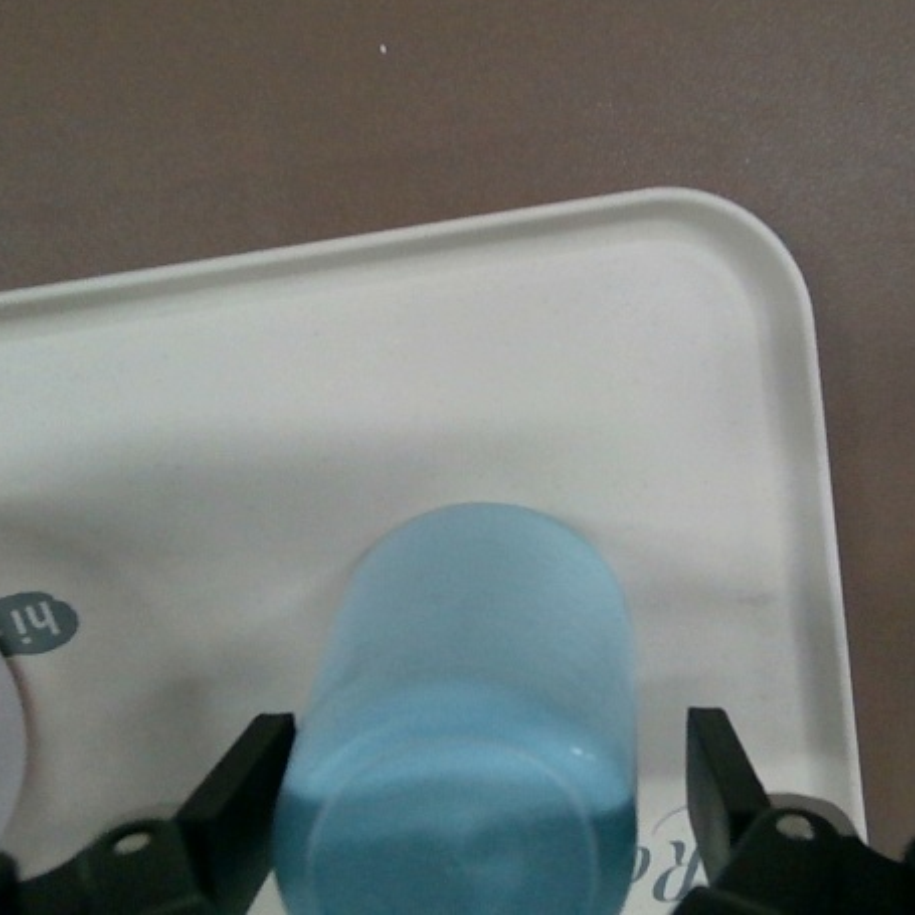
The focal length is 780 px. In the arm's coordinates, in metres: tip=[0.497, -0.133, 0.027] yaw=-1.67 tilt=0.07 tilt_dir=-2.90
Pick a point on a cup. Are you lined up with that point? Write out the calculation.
Cup: at (465, 696)
Spot straight below the gripper: (494, 735)
Offset right in the image ≈ -0.002 m
Offset up in the image ≈ 0.031 m
Image right, in the arm's axes = (cos(yaw), sin(yaw)) = (cos(-1.67), sin(-1.67)) = (-0.099, -0.995)
Image up, in the arm's axes = (-sin(yaw), cos(yaw)) = (0.995, -0.099)
Move = offset right · image right + offset up · image up = -0.002 · (-0.099, -0.995) + 0.031 · (0.995, -0.099) = (0.031, -0.001) m
Target = tip + move = (0.497, -0.133) + (0.031, -0.001) = (0.528, -0.134) m
Length of the move = √(0.031² + (-0.001)²) = 0.031 m
Lined up (within 0.02 m)? 0.031 ≥ 0.02, so no
